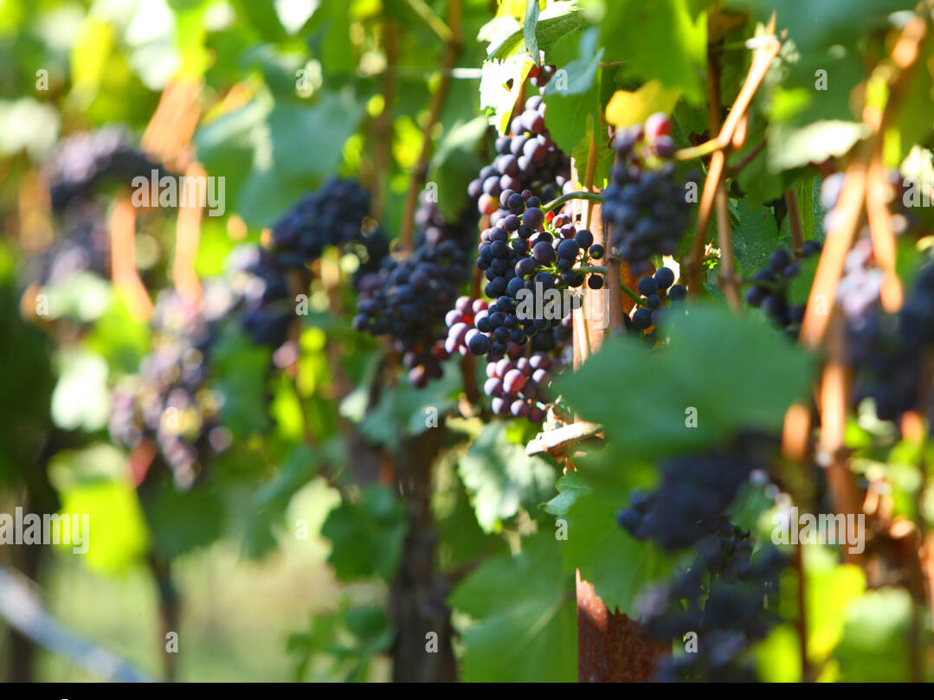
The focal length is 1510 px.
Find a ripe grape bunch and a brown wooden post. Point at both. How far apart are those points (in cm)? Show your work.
Ripe grape bunch: at (525, 294), depth ≈ 89.6 cm
Brown wooden post: at (595, 618), depth ≈ 91.1 cm
Gap in the image plane ≈ 20.0 cm
Depth gap = 91.1 - 89.6 = 1.5 cm
Straight-line distance = √(gap in the image plane² + depth gap²) = √(20.0² + 1.5²) = 20.1 cm
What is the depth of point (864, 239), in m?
0.62
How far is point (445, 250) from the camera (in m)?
1.11
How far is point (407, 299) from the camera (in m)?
1.09
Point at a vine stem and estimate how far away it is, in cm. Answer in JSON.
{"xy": [721, 153], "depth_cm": 71.5}
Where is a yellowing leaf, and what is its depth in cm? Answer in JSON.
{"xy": [640, 104], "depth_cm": 74.0}
